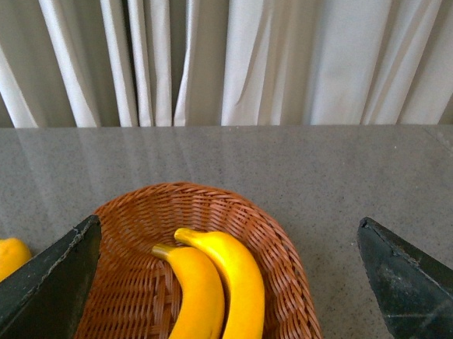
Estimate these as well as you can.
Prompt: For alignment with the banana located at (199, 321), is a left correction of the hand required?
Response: yes

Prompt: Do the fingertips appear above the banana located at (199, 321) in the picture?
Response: Yes.

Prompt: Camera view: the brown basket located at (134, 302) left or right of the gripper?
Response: I'm going with left.

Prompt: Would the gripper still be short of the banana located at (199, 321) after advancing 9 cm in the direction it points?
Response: no

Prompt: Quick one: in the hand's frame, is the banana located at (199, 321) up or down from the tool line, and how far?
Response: The up/down offset of the banana located at (199, 321) from the tool axis, in the tool frame, is 16.6 cm down.

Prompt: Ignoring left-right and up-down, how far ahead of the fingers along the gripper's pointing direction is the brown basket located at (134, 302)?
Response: 11.4 cm.

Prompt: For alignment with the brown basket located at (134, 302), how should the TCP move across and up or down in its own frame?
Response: Shift 7.7 cm to the left and 20.6 cm down.

